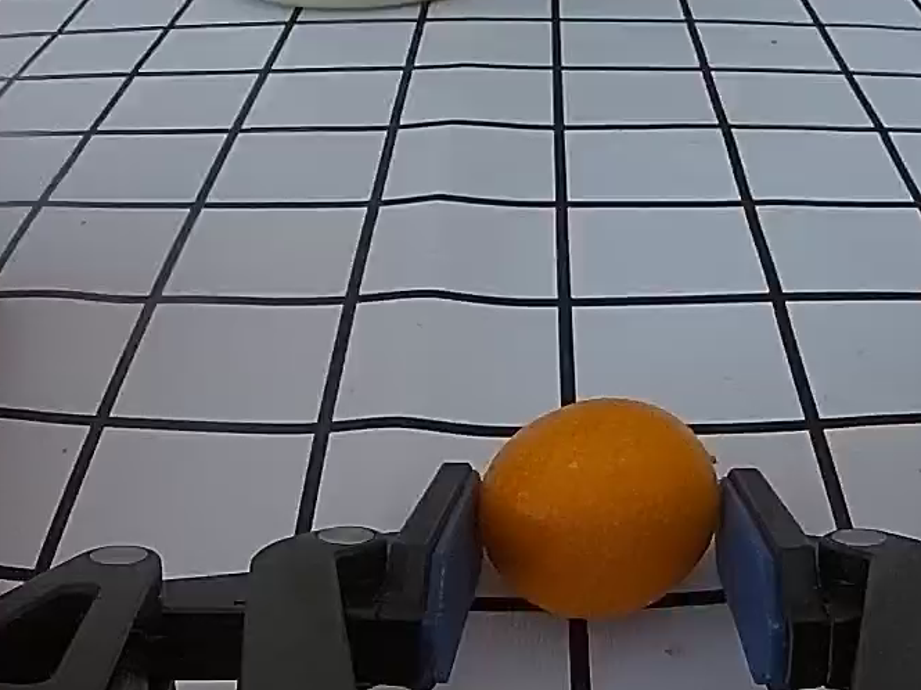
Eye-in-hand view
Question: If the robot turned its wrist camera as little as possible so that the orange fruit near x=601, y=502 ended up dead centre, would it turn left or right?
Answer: right

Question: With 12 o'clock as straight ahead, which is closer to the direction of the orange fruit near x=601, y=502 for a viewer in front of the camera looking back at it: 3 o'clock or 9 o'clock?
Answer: 9 o'clock

